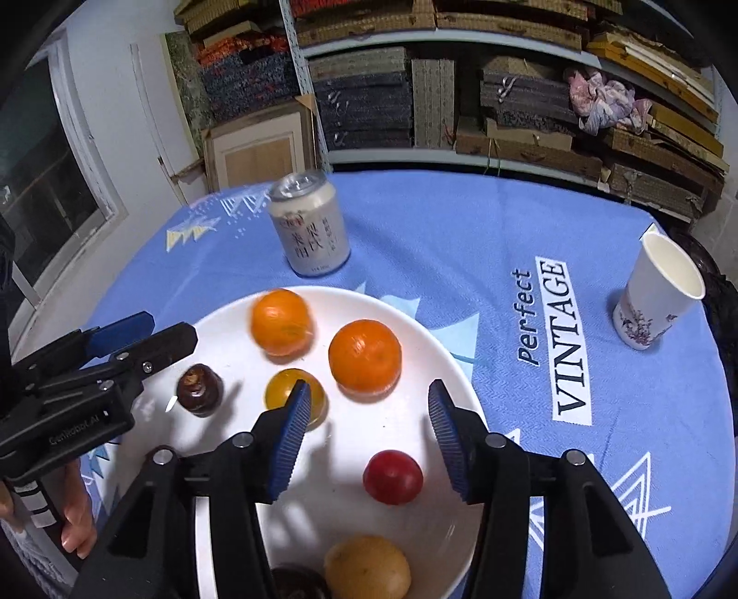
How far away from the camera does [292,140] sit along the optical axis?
998 millimetres

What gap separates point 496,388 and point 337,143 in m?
1.25

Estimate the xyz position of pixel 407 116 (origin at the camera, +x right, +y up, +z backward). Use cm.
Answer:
(14.7, 79.6, -93.2)

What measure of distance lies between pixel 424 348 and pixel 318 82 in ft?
4.07

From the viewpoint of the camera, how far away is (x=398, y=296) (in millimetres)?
245

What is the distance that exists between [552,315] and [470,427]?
178 millimetres

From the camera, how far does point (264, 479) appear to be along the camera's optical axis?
2.49 inches

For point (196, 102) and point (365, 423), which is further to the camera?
point (196, 102)

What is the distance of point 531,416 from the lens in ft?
0.53

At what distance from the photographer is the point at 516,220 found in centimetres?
29.1

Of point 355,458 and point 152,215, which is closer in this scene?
point 355,458

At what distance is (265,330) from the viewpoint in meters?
0.19

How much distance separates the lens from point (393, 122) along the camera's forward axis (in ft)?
3.17

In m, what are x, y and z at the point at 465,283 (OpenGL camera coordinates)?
(0.084, 0.028, -0.241)

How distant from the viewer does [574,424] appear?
149mm

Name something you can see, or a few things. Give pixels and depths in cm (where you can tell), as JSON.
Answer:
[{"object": "yellow tomato", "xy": [288, 390]}, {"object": "paper cup", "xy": [657, 295]}, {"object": "red tomato", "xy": [392, 477], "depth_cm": 12.6}, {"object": "tan fruit", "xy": [366, 572]}]

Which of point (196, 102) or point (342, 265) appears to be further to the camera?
point (196, 102)

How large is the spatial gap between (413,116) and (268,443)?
121.3 centimetres
